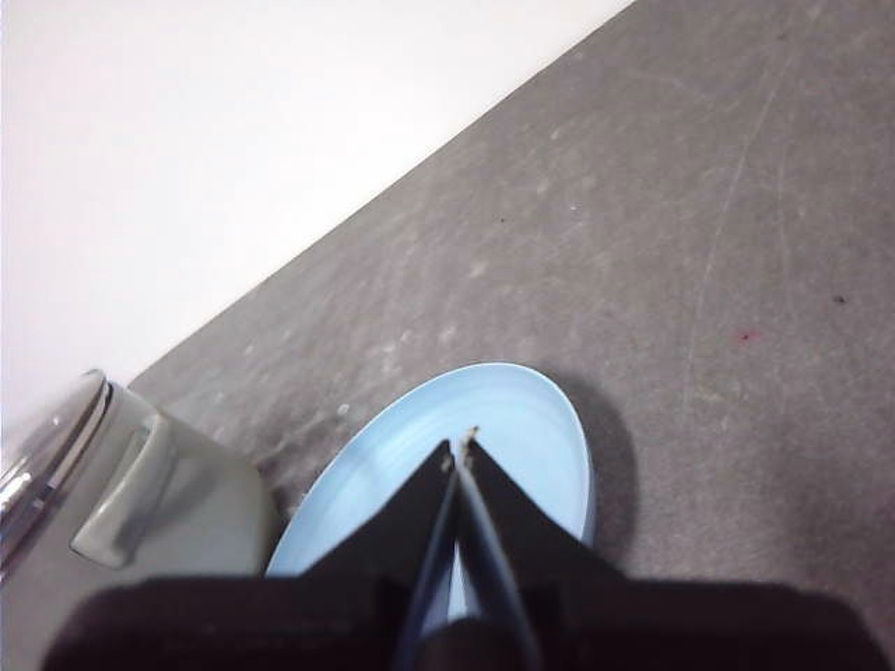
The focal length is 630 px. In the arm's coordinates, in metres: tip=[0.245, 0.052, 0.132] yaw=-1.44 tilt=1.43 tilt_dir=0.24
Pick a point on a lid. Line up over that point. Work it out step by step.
Lid: pixel (35, 474)
Going straight down, the gripper lands: below the image
Error right in the image: about -0.219 m
Error up in the image: about 0.108 m
Image right, in the arm's axes = (cos(yaw), sin(yaw)) = (cos(-1.44), sin(-1.44)) = (0.130, -0.991)
Image up, in the arm's axes = (-sin(yaw), cos(yaw)) = (0.991, 0.130)
Move = error right * image right + error up * image up = -0.219 * (0.130, -0.991) + 0.108 * (0.991, 0.130) = (0.079, 0.231) m
Target = tip + move = (0.245, 0.052) + (0.079, 0.231) = (0.324, 0.283) m
Distance to move = sqrt(0.079^2 + 0.231^2) = 0.244 m
Lined up to begin with (within 0.02 m)? 0.244 >= 0.02, so no
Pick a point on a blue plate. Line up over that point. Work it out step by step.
Blue plate: pixel (523, 415)
Going straight down, the gripper lands: below the image
Error right in the image: about -0.039 m
Error up in the image: about 0.149 m
Image right, in the arm's axes = (cos(yaw), sin(yaw)) = (cos(-1.44), sin(-1.44)) = (0.130, -0.991)
Image up, in the arm's axes = (-sin(yaw), cos(yaw)) = (0.991, 0.130)
Move = error right * image right + error up * image up = -0.039 * (0.130, -0.991) + 0.149 * (0.991, 0.130) = (0.143, 0.058) m
Target = tip + move = (0.245, 0.052) + (0.143, 0.058) = (0.388, 0.110) m
Distance to move = sqrt(0.143^2 + 0.058^2) = 0.154 m
Lined up to begin with (within 0.02 m)? 0.154 >= 0.02, so no
